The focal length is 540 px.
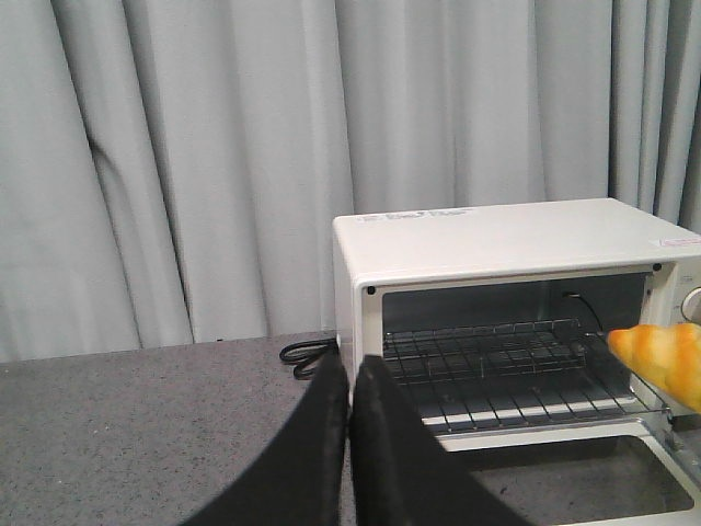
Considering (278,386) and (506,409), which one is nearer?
(506,409)

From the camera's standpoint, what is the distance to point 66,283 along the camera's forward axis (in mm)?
732

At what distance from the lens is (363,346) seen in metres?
0.484

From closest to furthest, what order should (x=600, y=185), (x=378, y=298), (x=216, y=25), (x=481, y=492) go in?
(x=481, y=492), (x=378, y=298), (x=216, y=25), (x=600, y=185)

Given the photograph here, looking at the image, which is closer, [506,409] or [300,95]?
[506,409]

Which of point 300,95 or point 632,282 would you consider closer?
point 632,282

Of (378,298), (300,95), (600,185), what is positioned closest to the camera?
(378,298)

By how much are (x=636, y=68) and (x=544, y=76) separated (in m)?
0.126

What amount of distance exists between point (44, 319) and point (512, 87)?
0.708m

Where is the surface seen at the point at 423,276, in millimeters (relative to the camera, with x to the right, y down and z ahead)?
(62, 31, 465)

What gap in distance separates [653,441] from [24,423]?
2.172 ft

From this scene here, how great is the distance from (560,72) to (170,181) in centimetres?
55.5

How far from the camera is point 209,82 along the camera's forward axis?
0.677 metres

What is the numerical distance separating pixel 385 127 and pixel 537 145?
214mm

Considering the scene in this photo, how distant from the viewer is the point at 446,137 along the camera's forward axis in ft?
2.534

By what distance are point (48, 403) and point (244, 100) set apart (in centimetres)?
44.3

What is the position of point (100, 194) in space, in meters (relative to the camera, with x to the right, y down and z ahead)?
(-0.328, -0.061, 0.712)

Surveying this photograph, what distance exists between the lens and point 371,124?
75.1 cm

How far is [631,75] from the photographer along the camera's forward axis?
755mm

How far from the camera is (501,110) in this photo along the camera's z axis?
73.6cm

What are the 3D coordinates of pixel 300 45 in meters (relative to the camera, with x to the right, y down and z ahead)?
(-0.064, -0.249, 0.689)

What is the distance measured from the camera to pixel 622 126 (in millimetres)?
783

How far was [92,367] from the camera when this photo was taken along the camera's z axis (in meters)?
0.726
